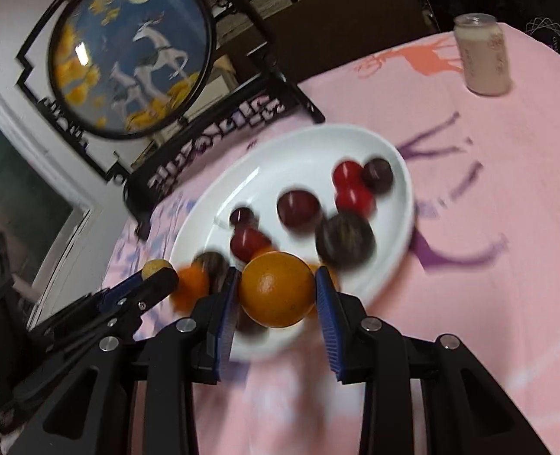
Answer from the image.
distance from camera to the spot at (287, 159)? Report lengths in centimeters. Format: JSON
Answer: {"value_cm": 31.4}
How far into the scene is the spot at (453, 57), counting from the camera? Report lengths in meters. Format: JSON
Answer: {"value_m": 0.282}
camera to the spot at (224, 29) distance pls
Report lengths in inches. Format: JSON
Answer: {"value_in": 36.1}
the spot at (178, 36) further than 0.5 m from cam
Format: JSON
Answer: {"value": false}
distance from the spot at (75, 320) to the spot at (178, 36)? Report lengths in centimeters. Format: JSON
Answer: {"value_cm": 39.5}
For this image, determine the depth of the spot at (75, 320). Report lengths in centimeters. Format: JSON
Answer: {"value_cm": 14.5}
